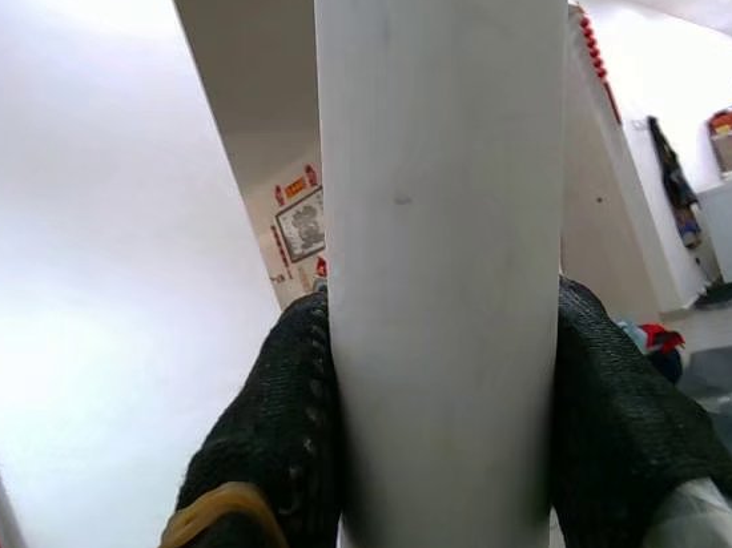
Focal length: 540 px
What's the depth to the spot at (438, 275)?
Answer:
Around 6.2 centimeters
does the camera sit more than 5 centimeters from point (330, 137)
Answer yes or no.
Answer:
Yes
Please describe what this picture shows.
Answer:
The picture shows a tilted view of a room with pale walls, in which a smooth whitish object stands upright between two dark, textured gripper fingers, with a framed picture, red decorations and hanging dark items in the background.
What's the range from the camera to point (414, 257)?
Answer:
Around 6.2 centimeters
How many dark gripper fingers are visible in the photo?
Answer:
There are two dark gripper fingers visible.
